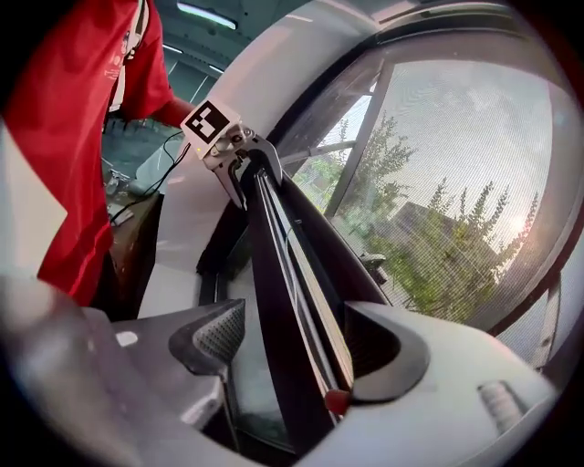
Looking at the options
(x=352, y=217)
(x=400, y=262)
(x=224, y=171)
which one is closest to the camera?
(x=224, y=171)

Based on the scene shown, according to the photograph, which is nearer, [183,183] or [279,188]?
[279,188]

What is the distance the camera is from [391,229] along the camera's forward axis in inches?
14.91

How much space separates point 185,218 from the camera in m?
0.502

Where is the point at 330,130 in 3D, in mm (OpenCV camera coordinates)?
(148, -385, 435)

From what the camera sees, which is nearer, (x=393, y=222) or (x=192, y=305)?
(x=393, y=222)

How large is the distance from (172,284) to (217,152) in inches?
31.52

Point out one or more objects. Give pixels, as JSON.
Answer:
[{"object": "bar", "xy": [297, 254]}]

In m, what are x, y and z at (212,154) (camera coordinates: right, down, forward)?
(-0.130, -0.133, 0.194)

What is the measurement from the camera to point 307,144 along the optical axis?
1.463ft

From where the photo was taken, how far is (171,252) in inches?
22.89

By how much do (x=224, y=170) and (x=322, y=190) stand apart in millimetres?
455

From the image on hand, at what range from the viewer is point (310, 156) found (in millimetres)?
466

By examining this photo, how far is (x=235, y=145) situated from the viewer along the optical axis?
19.9 cm

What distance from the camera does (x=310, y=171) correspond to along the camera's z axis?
0.515m

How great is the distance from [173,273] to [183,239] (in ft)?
0.959

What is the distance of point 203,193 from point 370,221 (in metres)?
0.624

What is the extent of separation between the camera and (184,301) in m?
0.595
